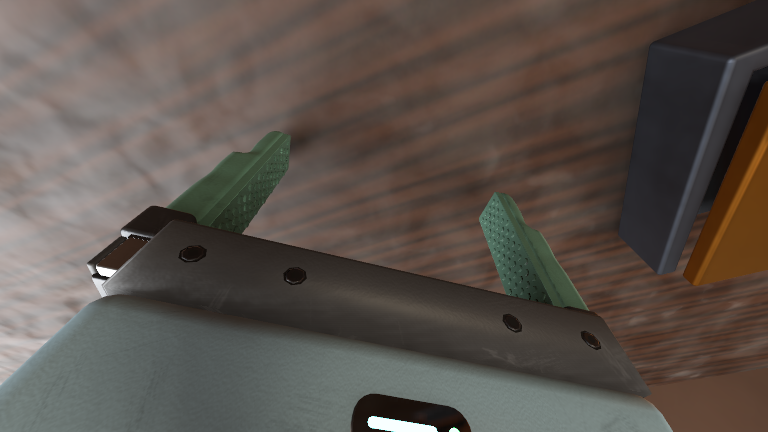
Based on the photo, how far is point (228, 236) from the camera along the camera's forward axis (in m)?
0.063

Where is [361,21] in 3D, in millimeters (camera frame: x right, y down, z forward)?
(-9, -82, 117)

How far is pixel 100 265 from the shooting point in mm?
60

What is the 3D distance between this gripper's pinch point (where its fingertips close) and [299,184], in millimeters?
57

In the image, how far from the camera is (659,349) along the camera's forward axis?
324 mm

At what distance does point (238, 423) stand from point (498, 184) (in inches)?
6.60

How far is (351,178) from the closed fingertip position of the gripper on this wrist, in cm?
2.7

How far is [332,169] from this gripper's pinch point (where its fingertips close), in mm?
36

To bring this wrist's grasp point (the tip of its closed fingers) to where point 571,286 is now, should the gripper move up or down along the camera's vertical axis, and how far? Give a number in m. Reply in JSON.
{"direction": "down", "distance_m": 0.045}

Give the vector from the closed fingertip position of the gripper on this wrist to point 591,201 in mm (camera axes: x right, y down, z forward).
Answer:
(131, 10, 31)

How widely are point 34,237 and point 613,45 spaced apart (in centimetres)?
35.1

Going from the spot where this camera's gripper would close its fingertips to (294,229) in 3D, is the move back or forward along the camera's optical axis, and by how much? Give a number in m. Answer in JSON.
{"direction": "forward", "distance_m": 0.037}

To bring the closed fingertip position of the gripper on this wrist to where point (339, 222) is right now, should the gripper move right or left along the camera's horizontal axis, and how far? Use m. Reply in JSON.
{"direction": "left", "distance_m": 0.034}

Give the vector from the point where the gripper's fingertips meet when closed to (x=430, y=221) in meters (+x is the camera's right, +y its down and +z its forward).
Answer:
(0.027, 0.023, 0.037)

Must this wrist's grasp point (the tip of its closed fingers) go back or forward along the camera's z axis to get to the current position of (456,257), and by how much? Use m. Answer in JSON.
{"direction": "forward", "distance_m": 0.060}

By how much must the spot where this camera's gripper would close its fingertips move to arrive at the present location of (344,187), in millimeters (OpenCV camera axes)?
(-28, 2, 17)

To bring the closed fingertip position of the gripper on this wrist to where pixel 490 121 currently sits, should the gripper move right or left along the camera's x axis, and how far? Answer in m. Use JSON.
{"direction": "right", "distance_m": 0.051}

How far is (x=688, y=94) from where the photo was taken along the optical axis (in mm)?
115

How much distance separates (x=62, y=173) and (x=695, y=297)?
489mm

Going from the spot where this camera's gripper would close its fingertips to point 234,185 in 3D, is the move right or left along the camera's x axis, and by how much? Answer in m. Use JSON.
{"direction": "left", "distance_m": 0.057}
